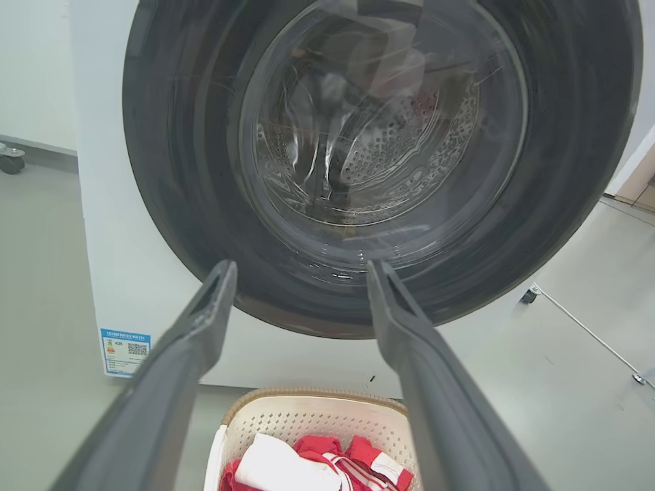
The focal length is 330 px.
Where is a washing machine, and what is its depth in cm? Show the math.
Position in the image: (323, 135)
Edge pixels: (82, 198), (597, 198)
Size in pixels = 597 - 82 = 515 px
True size ≈ 58.0 cm
Distance from the camera = focal length * true size / size in pixels = 330 * 58.0 / 515 = 37.2 cm
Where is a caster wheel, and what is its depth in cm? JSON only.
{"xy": [11, 164], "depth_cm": 92.3}
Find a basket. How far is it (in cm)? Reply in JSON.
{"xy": [284, 413], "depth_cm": 52.0}
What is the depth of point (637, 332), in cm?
124.2
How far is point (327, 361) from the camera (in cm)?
57.4
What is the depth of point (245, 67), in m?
0.304
